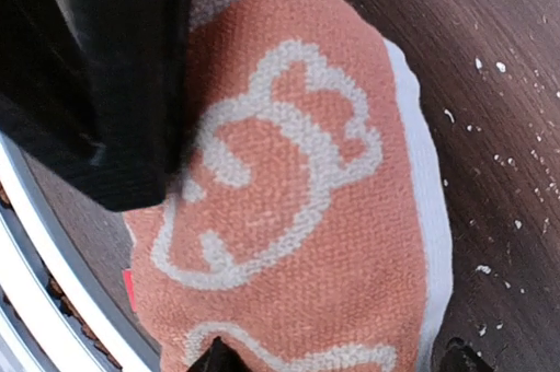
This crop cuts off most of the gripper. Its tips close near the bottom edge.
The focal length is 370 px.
Lateral shift needed to align the end effector with the orange towel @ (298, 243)? left by 0.008 m
Where along the depth axis is the orange towel, counting from the camera? 0.068 m
